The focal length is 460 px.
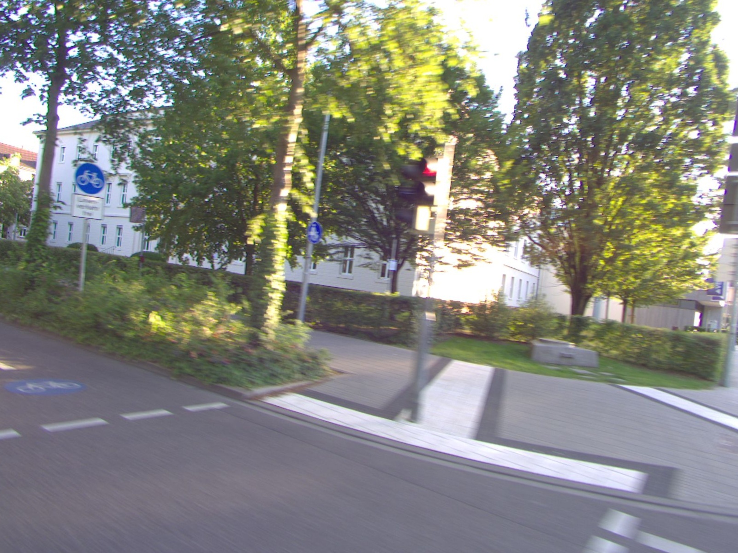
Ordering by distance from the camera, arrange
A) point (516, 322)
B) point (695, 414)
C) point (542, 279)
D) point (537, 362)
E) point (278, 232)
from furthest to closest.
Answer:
point (542, 279)
point (516, 322)
point (537, 362)
point (695, 414)
point (278, 232)

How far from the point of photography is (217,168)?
18.2 m

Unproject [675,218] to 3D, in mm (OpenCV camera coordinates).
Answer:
(10515, -1921, 15815)

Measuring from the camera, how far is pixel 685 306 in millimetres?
43596

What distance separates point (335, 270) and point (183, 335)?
23.9 meters

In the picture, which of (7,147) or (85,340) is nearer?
(85,340)

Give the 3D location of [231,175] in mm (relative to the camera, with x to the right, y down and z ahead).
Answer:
(-4960, -3494, 16453)

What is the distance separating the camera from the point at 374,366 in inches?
340

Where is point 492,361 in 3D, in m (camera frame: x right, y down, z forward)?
(3.01, 1.99, 11.05)

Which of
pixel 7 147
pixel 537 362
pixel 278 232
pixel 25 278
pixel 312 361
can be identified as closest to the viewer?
pixel 278 232

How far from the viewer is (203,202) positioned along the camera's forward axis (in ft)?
56.3

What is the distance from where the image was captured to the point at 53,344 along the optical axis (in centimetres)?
751

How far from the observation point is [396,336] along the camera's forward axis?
1199 cm

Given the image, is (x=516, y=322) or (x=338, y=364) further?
(x=516, y=322)

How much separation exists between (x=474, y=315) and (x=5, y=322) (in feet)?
40.7

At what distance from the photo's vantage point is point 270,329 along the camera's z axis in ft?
22.0

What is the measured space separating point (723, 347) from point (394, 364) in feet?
35.4

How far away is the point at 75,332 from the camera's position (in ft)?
25.6

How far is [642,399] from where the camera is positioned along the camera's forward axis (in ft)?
29.6

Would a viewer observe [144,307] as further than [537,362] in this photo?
No

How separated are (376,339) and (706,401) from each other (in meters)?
7.55

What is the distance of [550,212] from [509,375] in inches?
480

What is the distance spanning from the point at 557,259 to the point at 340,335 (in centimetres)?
1083
